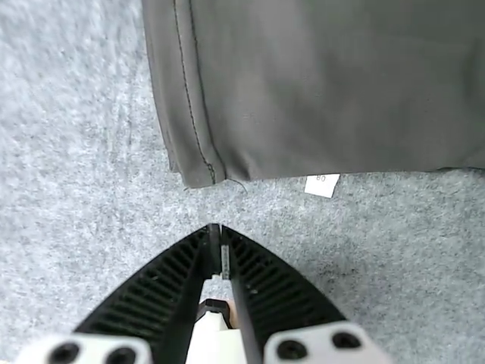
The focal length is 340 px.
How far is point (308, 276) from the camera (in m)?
0.209
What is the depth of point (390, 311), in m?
0.219
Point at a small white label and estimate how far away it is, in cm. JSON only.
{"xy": [322, 184], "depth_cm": 18.5}
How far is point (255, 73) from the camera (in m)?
0.163
